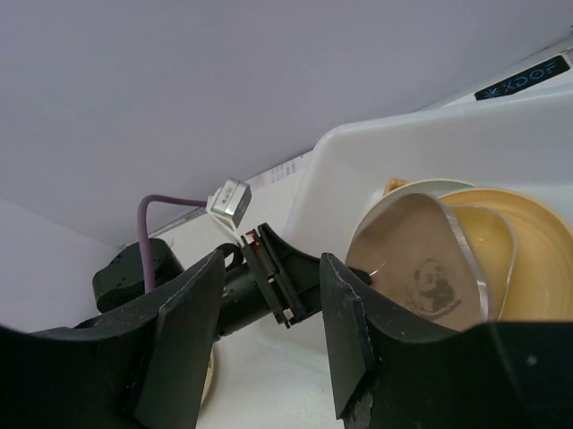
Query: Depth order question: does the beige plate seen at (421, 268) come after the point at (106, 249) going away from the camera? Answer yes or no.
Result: No
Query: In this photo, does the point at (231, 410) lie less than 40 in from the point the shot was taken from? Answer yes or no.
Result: Yes
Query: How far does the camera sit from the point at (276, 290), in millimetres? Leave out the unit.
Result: 315
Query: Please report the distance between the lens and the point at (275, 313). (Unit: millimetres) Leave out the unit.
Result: 308
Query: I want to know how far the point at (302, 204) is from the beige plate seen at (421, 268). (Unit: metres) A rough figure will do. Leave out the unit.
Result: 0.19
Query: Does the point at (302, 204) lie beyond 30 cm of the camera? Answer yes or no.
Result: Yes
